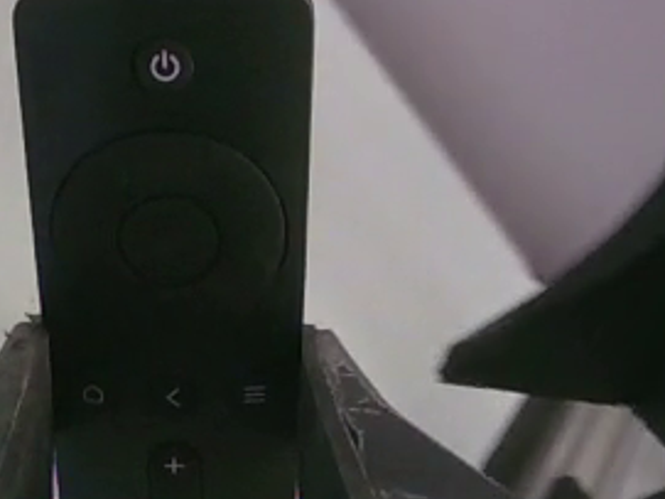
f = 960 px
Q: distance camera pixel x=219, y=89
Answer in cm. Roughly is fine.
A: Roughly 12 centimetres.
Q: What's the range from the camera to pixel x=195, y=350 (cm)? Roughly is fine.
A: About 14 centimetres from the camera.
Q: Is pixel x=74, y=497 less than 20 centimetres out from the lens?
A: Yes
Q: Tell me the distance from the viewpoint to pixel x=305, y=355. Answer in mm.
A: Depth: 139 millimetres.
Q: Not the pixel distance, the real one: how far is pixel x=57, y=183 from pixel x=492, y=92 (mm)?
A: Close to 733 millimetres.
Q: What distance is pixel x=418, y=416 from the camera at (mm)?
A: I'd estimate 626 millimetres.
